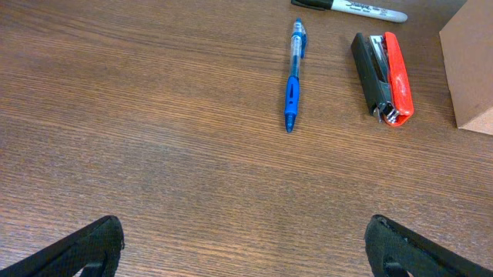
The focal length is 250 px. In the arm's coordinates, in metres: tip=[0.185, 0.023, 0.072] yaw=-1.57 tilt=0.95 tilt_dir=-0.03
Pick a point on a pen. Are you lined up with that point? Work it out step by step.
Pen: pixel (298, 38)
Where the gripper would land if it went straight down: (240, 247)
Error right in the picture ≈ 0.056 m
Error up in the picture ≈ 0.197 m
Picture right, in the arm's axes = (cos(yaw), sin(yaw)) = (cos(-1.57), sin(-1.57)) = (0.001, -1.000)
Picture up, in the arm's axes = (-sin(yaw), cos(yaw)) = (1.000, 0.001)
Move = error right * picture right + error up * picture up = 0.056 * (0.001, -1.000) + 0.197 * (1.000, 0.001) = (0.197, -0.056) m
Goal = tip + move = (0.185, 0.023) + (0.197, -0.056) = (0.382, -0.033) m
Distance to move = sqrt(0.197^2 + (-0.056)^2) = 0.205 m
Lined up (within 0.02 m)? 0.205 >= 0.02, so no
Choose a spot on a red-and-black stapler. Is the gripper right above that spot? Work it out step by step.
Red-and-black stapler: pixel (377, 54)
Where the gripper would land if it went straight down: (240, 247)
Error right in the picture ≈ 0.129 m
Error up in the picture ≈ 0.171 m
Picture right, in the arm's axes = (cos(yaw), sin(yaw)) = (cos(-1.57), sin(-1.57)) = (0.001, -1.000)
Picture up, in the arm's axes = (-sin(yaw), cos(yaw)) = (1.000, 0.001)
Move = error right * picture right + error up * picture up = 0.129 * (0.001, -1.000) + 0.171 * (1.000, 0.001) = (0.171, -0.129) m
Goal = tip + move = (0.185, 0.023) + (0.171, -0.129) = (0.356, -0.106) m
Distance to move = sqrt(0.171^2 + (-0.129)^2) = 0.214 m
Lined up (within 0.02 m)? 0.214 >= 0.02, so no
